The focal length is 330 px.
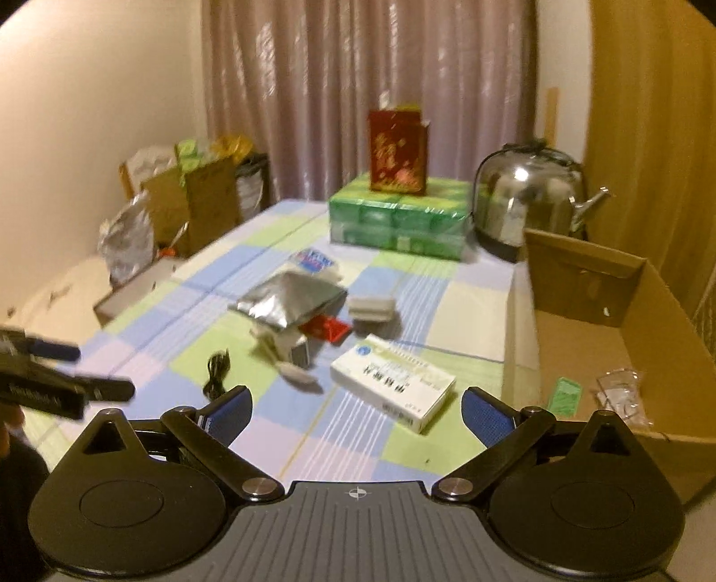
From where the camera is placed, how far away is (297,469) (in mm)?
258

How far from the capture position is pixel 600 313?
40.2 centimetres

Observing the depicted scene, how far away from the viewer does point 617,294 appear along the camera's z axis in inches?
14.83

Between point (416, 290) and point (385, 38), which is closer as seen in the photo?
point (416, 290)

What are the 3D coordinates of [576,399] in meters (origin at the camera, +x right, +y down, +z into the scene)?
(0.203, 0.072, 0.255)

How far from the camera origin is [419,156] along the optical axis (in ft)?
1.667

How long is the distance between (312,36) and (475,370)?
4.140 ft

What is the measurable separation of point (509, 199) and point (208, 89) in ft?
4.214

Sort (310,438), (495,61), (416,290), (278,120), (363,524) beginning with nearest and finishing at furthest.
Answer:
(363,524) → (310,438) → (416,290) → (495,61) → (278,120)

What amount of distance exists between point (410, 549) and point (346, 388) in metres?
0.289

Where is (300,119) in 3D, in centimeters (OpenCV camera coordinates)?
(-19.6, -75.0, 111.3)

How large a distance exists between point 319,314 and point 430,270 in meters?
0.216

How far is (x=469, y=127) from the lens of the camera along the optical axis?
3.285 feet

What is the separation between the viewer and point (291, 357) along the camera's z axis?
0.342 m

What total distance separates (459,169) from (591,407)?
1020 millimetres

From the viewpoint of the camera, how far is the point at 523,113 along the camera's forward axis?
35.00 inches

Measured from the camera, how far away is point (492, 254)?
560mm

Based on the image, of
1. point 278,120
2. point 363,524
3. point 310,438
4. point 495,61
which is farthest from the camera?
point 278,120

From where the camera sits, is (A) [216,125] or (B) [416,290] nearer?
(B) [416,290]

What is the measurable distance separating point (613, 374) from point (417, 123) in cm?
46.5

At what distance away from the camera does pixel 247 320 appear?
409mm

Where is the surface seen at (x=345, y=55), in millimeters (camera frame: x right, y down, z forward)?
(-24, -934, 944)

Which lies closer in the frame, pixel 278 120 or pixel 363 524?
pixel 363 524
